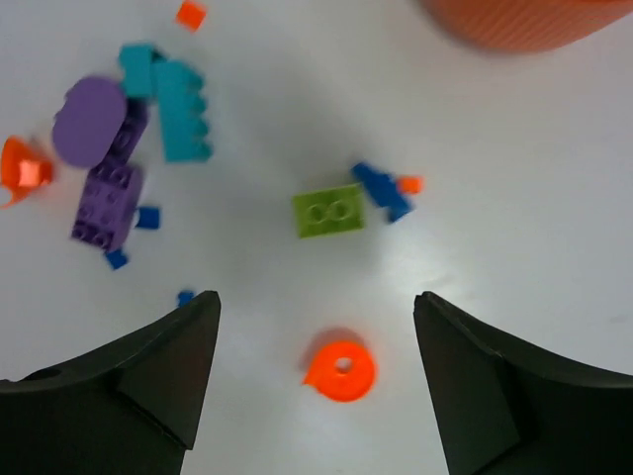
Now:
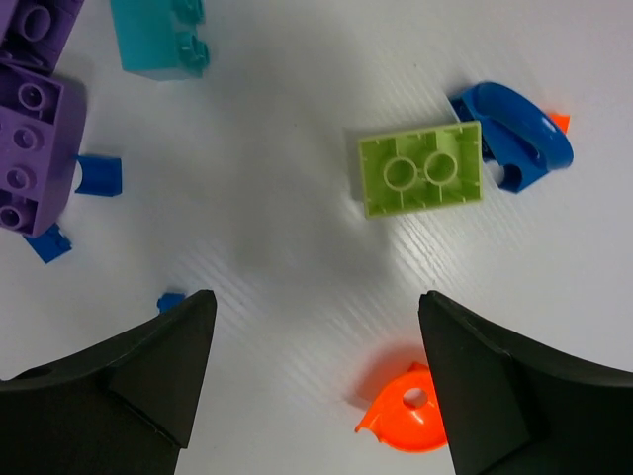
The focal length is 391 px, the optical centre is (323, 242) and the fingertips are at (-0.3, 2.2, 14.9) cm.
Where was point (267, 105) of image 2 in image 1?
[244, 177]
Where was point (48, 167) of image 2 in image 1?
[122, 212]
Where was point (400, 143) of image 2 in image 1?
[314, 197]
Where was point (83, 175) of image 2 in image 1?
[140, 218]
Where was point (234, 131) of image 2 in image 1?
[226, 192]
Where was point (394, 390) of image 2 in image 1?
[327, 358]
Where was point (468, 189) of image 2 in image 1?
[356, 222]
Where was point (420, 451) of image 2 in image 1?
[347, 401]
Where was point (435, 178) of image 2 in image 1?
[336, 216]
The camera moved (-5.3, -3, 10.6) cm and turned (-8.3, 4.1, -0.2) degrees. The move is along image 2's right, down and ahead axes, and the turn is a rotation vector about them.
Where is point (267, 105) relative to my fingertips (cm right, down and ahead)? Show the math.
Same point in image 1: (244, 177)
Lens distortion: small
Corrected for the turn = (244, 177) rotated by (8.3, -4.1, 0.2) degrees = (211, 115)
Parallax in x = 211 − 267 = -56 px
Pixels from centre = 211 − 323 = -112 px
Depth = (focal length × move right − pixels from centre × move ahead) / parallax = (391 × (-5.3) − (-112) × 10.6) / (-56) = (-2072.3 − (-1187.2)) / (-56) = -885.1 / (-56) = 15.8 cm
Right of the camera = (x − centre x) × depth / focal length = (267 − 323) × 15.8 / 391 = -2.3 cm
Down from the camera = (y − centre y) × depth / focal length = (105 − 242) × 15.8 / 391 = -5.5 cm
Offset = (right, down, depth) − fingertips = (-2.3, -5.5, 15.8) − (-0.3, 2.2, 14.9) = (-2.0, -7.7, 0.9) cm
Between the fingers? no
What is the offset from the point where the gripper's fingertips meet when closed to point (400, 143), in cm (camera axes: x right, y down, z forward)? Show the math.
Same point in image 1: (314, 197)
Lens distortion: small
Corrected for the turn = (314, 197) rotated by (8.3, -4.1, 0.2) degrees = (285, 138)
Parallax in x = 285 − 400 = -115 px
Pixels from centre = 285 − 323 = -38 px
Depth = (focal length × move right − pixels from centre × move ahead) / parallax = (391 × (-5.3) − (-38) × 10.6) / (-115) = (-2072.3 − (-402.8)) / (-115) = -1669.5 / (-115) = 14.5 cm
Right of the camera = (x − centre x) × depth / focal length = (400 − 323) × 14.5 / 391 = 2.9 cm
Down from the camera = (y − centre y) × depth / focal length = (143 − 242) × 14.5 / 391 = -3.7 cm
Offset = (right, down, depth) − fingertips = (2.9, -3.7, 14.5) − (-0.3, 2.2, 14.9) = (3.2, -5.9, -0.4) cm
Between the fingers? no
